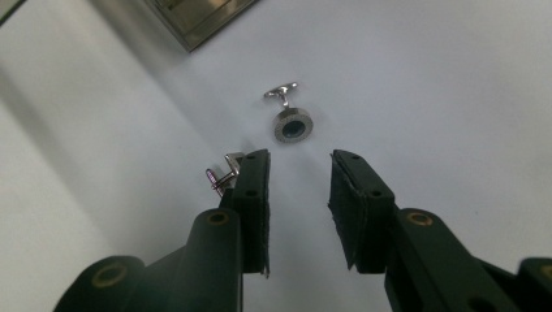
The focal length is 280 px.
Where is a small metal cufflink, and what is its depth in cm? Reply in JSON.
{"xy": [293, 124], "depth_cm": 12.5}
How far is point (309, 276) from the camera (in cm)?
13.3
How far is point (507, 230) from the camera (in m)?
0.126
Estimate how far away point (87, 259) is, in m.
0.144
